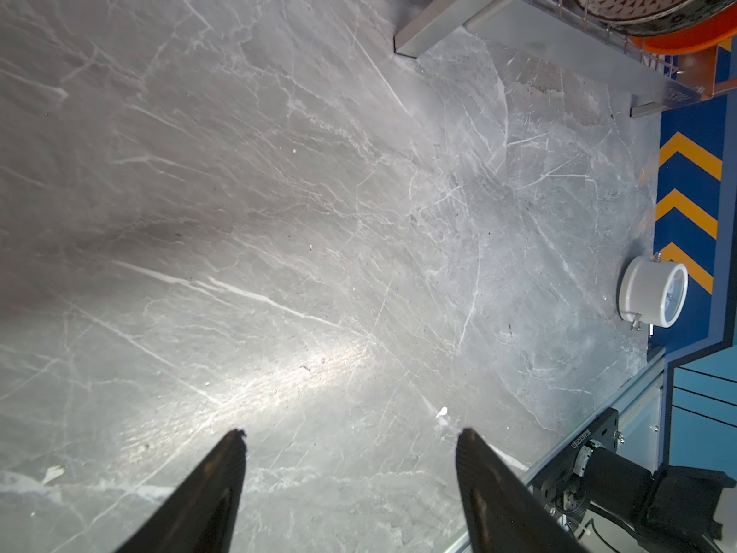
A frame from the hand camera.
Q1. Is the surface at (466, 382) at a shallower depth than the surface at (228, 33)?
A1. no

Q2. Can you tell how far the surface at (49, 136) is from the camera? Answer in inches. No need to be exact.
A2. 5 inches

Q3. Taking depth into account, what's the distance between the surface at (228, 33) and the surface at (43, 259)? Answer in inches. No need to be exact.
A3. 5 inches

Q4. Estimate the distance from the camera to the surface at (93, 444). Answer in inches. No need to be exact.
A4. 5 inches

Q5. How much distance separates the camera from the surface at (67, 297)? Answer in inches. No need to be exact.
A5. 5 inches

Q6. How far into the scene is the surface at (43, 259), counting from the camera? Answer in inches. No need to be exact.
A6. 5 inches

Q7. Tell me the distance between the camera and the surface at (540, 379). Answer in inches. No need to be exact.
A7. 14 inches

